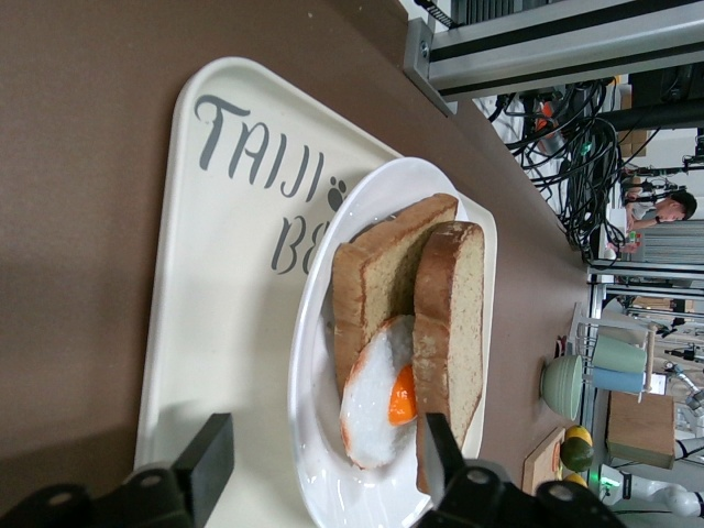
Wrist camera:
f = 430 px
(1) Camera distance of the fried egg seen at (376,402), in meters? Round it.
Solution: The depth is 0.22 m.
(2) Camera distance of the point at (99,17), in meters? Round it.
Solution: The depth is 0.14 m.
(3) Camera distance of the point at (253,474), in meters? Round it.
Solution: The depth is 0.20 m.
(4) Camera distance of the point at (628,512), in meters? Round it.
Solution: The depth is 2.15 m.
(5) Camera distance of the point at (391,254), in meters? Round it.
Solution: The depth is 0.21 m.
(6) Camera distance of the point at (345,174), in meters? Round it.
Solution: The depth is 0.25 m.
